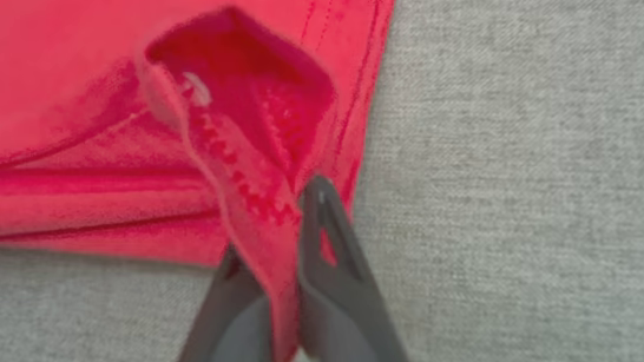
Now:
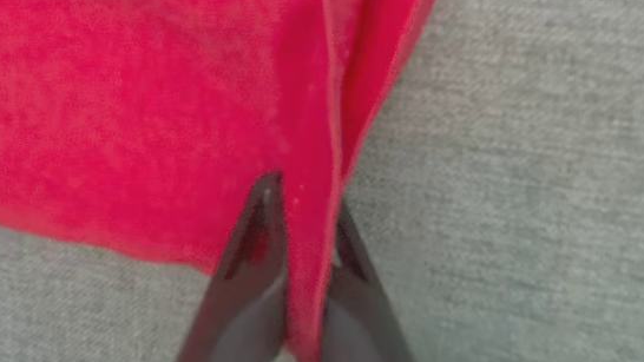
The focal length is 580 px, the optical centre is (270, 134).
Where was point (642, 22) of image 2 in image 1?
[463, 211]
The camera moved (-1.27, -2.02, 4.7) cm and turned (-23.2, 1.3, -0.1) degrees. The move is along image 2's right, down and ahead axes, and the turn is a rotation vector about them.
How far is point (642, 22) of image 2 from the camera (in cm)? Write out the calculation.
In image 1: (463, 211)
Lens distortion: small
Without the rotation = (463, 211) rotated by (23.2, -1.3, 0.1) degrees = (454, -28)
Parallax in x = 454 - 642 = -188 px
Pixels from centre = 454 - 270 = 184 px
Depth = (focal length * move right - pixels from centre * move ahead) / parallax = (580 * (-1.27) - 184 * 4.7) / (-188) = (-736.6 - 864.8) / (-188) = -1601.4 / (-188) = 8.5 cm
